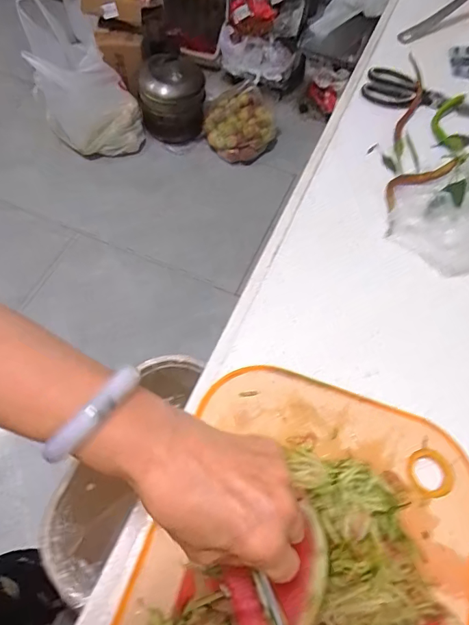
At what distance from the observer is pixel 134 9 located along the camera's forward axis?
61.18 inches

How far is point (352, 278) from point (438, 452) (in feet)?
0.699

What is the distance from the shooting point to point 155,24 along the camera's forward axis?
188.9 centimetres

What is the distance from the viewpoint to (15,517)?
106.2 cm

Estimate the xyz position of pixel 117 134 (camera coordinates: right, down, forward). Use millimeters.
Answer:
(-436, -662, 1614)

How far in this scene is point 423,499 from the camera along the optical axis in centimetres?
39.3

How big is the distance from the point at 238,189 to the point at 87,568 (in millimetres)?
1328

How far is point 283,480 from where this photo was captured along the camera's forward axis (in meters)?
0.247

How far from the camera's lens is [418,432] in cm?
42.3

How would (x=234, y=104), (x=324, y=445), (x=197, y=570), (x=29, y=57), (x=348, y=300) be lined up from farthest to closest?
1. (x=234, y=104)
2. (x=29, y=57)
3. (x=348, y=300)
4. (x=324, y=445)
5. (x=197, y=570)

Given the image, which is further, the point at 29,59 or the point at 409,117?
the point at 29,59

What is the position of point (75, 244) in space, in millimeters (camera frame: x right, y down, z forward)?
(-501, -214, 1358)

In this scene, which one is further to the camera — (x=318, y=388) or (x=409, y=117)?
(x=409, y=117)

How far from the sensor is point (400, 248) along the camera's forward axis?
0.541 meters

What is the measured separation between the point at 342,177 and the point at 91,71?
4.414 feet

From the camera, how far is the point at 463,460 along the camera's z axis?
16.30 inches

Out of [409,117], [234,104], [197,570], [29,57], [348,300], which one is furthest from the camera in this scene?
[234,104]

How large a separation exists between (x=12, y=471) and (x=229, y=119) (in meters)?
1.372

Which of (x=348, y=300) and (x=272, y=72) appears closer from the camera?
(x=348, y=300)

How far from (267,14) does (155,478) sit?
1928mm

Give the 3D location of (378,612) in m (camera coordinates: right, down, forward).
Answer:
(0.104, 0.215, 0.309)

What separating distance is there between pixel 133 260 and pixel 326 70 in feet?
3.452

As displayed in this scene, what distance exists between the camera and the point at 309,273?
1.708 ft
